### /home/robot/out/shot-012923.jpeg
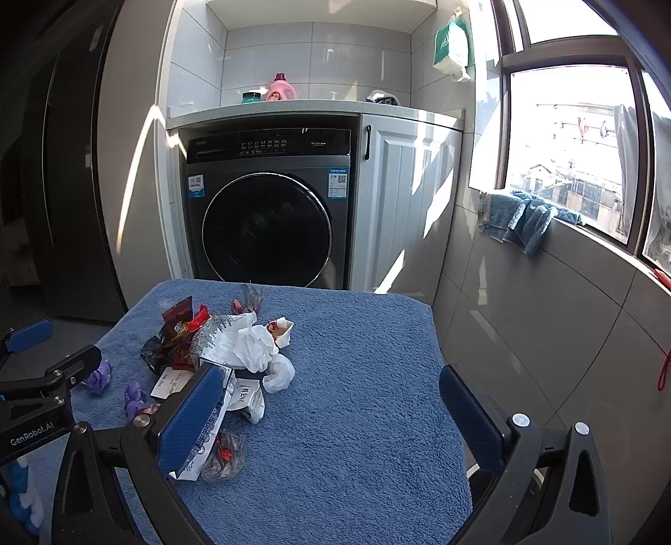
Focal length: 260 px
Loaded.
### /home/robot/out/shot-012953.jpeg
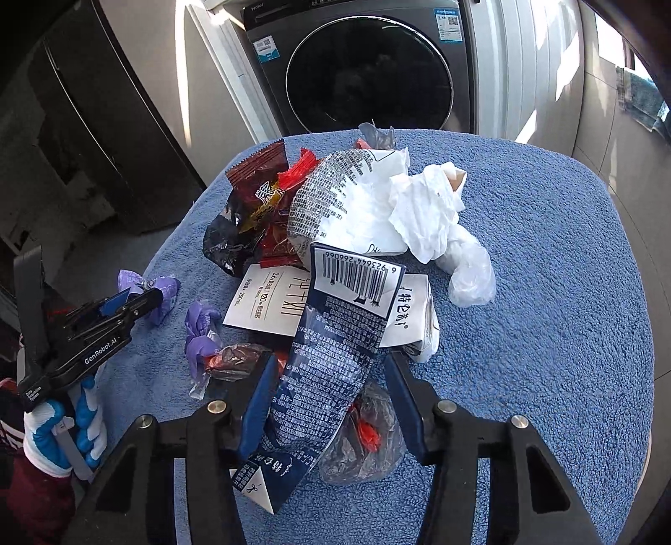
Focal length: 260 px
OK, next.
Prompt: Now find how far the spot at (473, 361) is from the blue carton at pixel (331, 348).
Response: 8.9 cm

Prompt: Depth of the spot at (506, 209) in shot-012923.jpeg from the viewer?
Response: 59.8 cm

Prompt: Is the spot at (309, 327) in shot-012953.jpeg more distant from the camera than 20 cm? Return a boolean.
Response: False

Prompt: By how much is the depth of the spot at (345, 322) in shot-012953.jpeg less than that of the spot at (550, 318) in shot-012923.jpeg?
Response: 34.7 cm

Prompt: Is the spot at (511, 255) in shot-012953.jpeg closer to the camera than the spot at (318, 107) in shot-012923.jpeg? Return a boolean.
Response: True

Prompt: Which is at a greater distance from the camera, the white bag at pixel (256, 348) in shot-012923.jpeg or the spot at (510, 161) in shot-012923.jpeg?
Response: The spot at (510, 161) in shot-012923.jpeg

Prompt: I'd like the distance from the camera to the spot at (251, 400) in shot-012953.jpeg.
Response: 8.0 cm

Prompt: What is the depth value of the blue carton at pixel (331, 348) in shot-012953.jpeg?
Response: 11.2 cm

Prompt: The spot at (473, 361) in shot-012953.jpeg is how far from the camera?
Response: 13.4 cm

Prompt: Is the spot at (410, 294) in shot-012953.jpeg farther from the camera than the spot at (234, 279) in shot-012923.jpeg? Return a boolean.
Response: False

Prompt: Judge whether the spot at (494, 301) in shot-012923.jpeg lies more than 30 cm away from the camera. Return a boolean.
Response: True

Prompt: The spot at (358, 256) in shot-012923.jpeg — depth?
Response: 100.2 cm

